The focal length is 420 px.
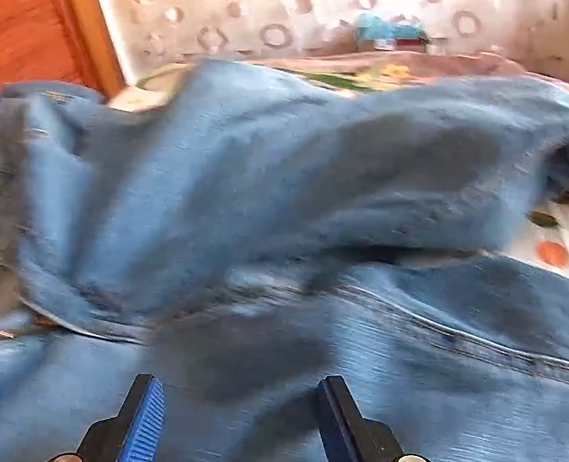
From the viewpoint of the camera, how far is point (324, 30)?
1.847 metres

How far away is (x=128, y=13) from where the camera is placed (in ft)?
6.379

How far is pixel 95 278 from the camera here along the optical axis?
0.199 metres

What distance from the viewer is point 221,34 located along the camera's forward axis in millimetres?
1955

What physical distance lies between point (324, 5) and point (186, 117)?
1852 mm

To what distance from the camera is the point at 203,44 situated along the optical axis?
2008mm

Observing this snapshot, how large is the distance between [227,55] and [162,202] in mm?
2027

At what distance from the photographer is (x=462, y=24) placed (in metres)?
1.643

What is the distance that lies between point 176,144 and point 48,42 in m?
1.132

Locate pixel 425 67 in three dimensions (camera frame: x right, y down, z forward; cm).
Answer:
(42.6, -49.7, 117.7)

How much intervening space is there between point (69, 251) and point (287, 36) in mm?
1950

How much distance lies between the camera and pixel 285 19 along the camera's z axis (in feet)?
6.064

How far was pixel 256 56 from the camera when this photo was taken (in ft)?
6.544

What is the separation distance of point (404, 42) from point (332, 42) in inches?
14.24

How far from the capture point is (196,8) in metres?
1.882

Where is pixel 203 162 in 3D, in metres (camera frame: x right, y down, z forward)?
(-0.041, -0.035, 0.214)

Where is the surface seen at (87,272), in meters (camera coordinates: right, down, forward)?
(-0.098, 0.019, 0.199)
